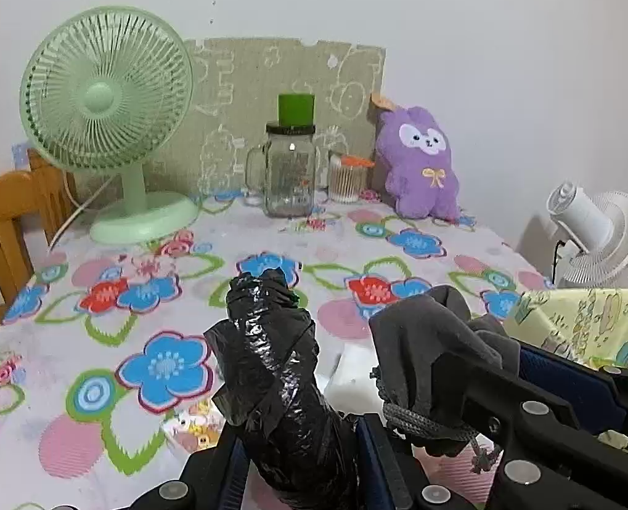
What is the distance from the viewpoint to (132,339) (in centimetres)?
31.4

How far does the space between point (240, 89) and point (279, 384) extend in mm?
616

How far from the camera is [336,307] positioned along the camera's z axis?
1.236 feet

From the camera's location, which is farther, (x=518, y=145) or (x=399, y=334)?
(x=518, y=145)

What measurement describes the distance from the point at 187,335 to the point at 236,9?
1.752 feet

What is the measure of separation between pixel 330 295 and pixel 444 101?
517 mm

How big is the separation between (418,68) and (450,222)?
30.3 cm

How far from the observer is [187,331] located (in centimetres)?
33.0

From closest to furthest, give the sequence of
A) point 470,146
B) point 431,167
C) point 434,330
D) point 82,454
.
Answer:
point 434,330 < point 82,454 < point 431,167 < point 470,146

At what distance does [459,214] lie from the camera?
635 millimetres

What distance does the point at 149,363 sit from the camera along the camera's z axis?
11.35 inches

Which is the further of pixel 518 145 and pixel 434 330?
pixel 518 145

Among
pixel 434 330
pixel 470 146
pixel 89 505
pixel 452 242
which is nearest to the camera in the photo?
pixel 434 330

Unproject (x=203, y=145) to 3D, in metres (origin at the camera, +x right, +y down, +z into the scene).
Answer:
(-0.189, -0.199, 0.631)

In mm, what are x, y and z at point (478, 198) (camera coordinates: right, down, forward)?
(371, -140, 802)

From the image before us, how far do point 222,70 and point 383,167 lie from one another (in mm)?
327

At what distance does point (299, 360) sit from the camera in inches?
3.76

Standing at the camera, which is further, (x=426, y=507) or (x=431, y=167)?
(x=431, y=167)

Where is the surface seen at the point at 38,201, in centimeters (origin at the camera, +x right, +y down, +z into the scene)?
(-48.4, -11.9, 54.4)

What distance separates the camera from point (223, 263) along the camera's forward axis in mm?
444

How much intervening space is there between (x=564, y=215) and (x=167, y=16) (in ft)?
2.767

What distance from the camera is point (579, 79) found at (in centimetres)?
69.6

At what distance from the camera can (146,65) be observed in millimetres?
362
